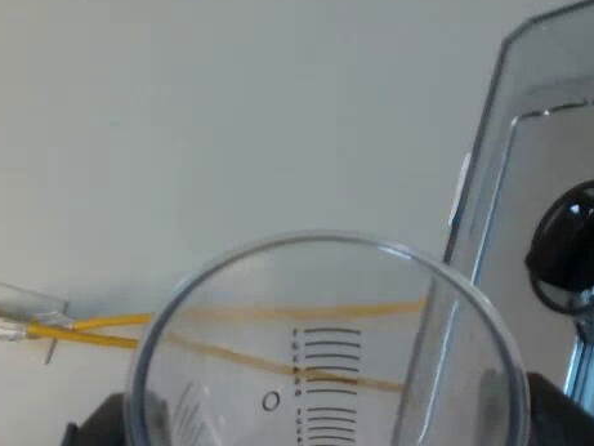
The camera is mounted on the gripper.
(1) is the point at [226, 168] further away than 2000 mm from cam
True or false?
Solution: false
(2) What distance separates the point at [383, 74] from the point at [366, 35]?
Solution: About 50 mm.
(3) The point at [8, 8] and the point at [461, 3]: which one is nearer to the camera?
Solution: The nearer one is the point at [8, 8].
